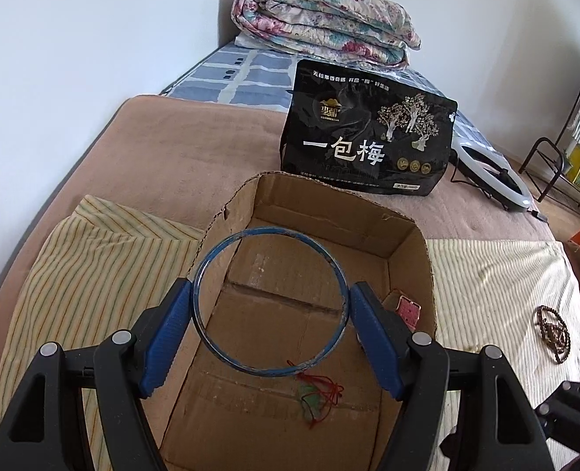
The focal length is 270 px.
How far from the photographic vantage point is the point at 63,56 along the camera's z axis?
187mm

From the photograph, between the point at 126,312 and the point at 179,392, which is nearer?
the point at 179,392

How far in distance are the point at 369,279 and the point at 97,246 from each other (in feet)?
0.890

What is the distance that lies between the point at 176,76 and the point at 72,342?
655 mm

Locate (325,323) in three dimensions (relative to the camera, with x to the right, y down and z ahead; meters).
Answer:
(0.030, 0.074, 0.220)

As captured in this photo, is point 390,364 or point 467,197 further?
point 467,197

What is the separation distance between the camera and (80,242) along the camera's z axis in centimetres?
21.5

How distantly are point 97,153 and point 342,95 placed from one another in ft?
1.120

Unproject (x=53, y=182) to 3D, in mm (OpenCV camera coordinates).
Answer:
(-311, -64, 250)

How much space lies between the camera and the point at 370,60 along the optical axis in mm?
877

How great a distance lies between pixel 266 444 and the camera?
0.149 meters

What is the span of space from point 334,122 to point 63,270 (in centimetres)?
33.7

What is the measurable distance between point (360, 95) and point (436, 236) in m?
0.208

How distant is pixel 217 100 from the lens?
0.489 m

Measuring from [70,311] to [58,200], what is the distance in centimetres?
15.8

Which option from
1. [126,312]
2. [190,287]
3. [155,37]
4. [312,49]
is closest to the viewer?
[190,287]

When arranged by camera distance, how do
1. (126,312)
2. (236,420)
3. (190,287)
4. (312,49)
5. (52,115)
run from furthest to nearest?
(312,49)
(52,115)
(126,312)
(236,420)
(190,287)

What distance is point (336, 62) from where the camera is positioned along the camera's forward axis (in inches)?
34.71

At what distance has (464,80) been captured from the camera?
49.31 inches

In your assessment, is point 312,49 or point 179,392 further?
point 312,49

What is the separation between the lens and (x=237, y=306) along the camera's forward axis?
0.704 feet

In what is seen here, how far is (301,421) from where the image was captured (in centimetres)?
16.5

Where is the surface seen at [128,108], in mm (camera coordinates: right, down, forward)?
(-274, -215, 365)
